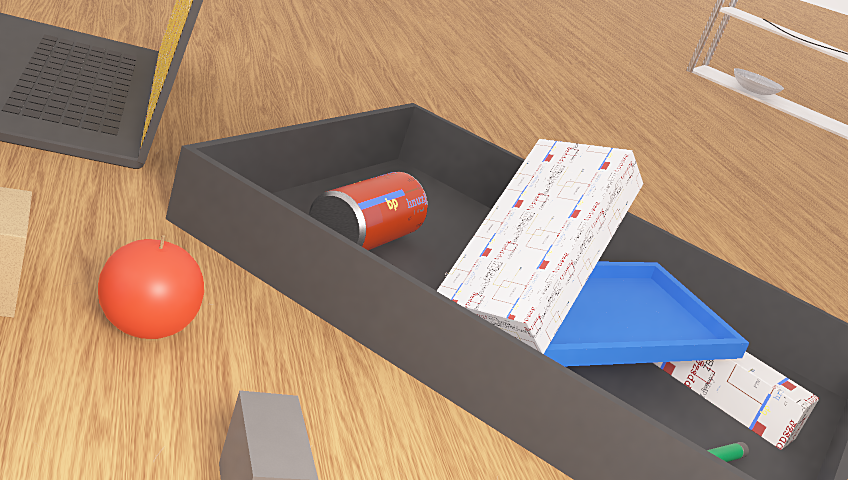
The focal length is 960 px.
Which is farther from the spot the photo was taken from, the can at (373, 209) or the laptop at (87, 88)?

the laptop

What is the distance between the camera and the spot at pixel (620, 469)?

27.6 inches

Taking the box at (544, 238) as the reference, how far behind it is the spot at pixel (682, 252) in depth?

10.1 inches

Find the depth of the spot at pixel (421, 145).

46.7 inches

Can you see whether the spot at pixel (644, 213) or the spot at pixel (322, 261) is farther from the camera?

the spot at pixel (644, 213)

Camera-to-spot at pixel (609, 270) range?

37.2 inches

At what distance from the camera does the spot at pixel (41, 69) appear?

42.3 inches

